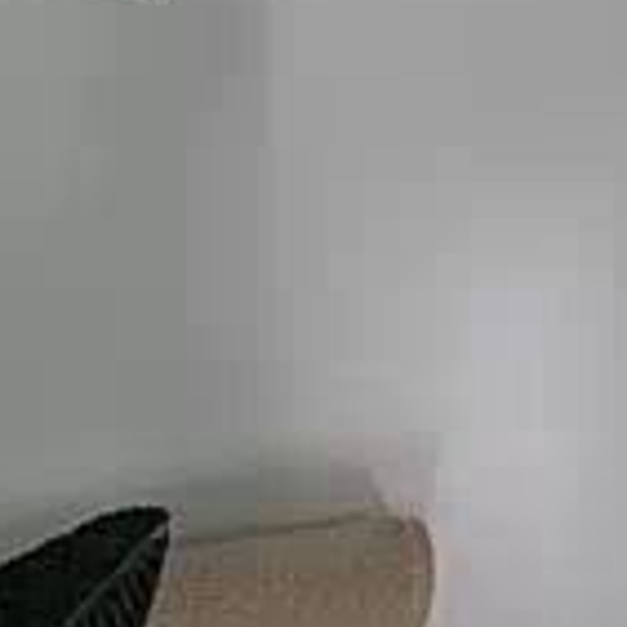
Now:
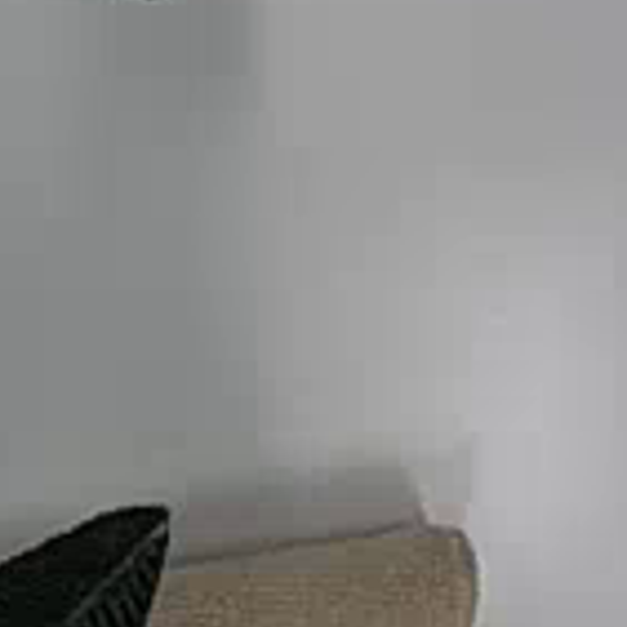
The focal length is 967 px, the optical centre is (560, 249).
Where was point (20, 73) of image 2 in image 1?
out of view
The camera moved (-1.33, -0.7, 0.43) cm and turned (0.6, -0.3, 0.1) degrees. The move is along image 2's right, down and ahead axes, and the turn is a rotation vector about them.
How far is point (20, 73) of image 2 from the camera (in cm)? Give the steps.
Match in image 1: out of view, so can't triangulate
Depth by eye ≈ 22.2 cm
